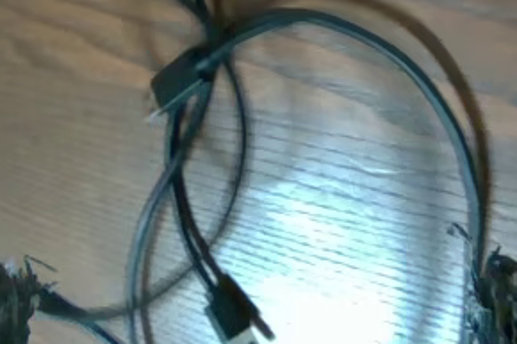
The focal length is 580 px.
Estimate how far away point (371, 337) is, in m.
0.232
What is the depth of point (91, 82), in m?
0.271
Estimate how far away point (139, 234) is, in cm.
27.4
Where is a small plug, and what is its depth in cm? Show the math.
Location: (232, 312)
Endpoints: (217, 332), (256, 306)
Size in the image = √((256 - 217)² + (332 - 306)²) = 47 px
True size ≈ 2.2 cm
Depth = focal length · true size / size in the image = 580 · 2.2 / 47 = 27.1 cm
